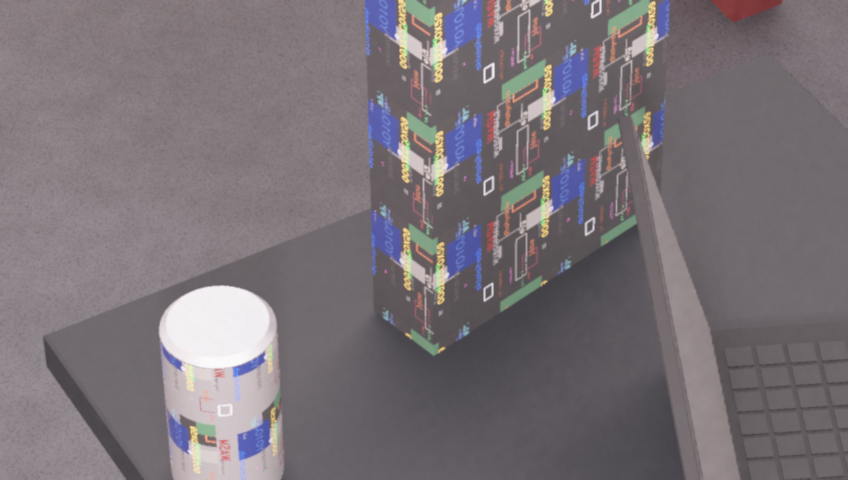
depth difference (point x=362, y=203 farther than point x=180, y=397) (meters) ... 1.63
nearest pick (point x=811, y=51, point x=658, y=119) ... point x=658, y=119
the can at pixel x=222, y=386 distance to camera (meters) ... 1.91
est. distance the can at pixel x=222, y=386 to point x=243, y=399 (meters) ... 0.02
real distance point x=180, y=397 to point x=834, y=378 (meters) ... 0.40
